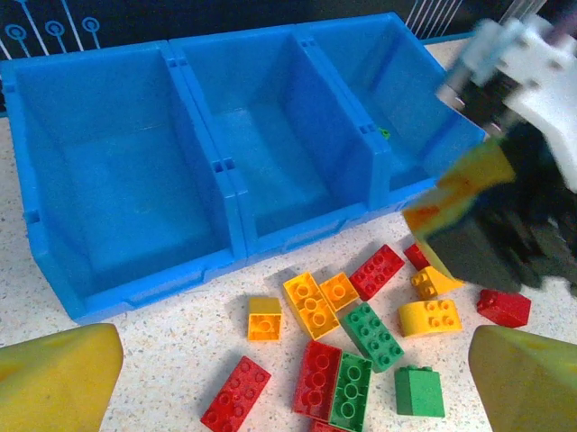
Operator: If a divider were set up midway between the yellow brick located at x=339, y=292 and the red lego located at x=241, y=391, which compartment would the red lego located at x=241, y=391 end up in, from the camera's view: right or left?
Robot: left
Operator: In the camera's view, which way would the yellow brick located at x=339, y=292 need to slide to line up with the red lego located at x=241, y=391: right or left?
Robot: left
